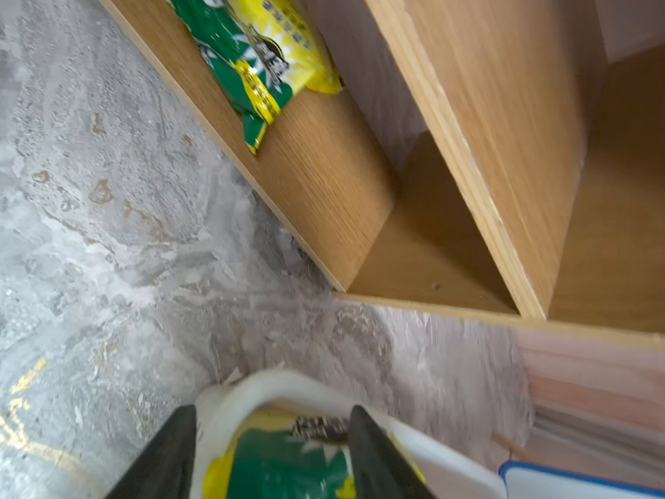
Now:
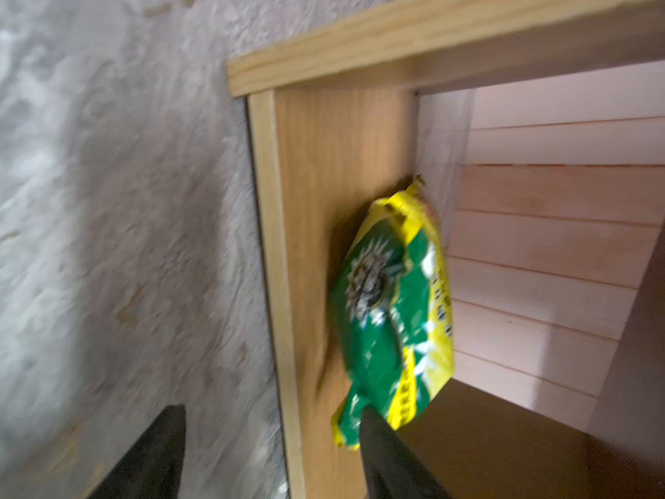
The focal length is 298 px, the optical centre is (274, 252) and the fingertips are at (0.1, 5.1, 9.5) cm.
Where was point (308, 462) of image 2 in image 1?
[276, 196]
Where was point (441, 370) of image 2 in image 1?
[299, 70]
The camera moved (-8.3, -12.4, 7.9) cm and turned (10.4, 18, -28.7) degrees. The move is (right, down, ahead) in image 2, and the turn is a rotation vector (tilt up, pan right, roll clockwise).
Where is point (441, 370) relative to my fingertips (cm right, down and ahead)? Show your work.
Match in image 1: (299, 70)
Lens distortion: small, but non-square pixels can throw off triangulation
Depth by eye ≈ 13.4 cm
Right of the camera ≈ 7.6 cm
Down from the camera ≈ 5.0 cm
From the fingertips = (right, down, depth) − fingertips = (7.6, 5.0, 13.4) − (0.1, 5.1, 9.5) = (7.5, -0.1, 3.9) cm
Would the fingertips close on that exact spot? no
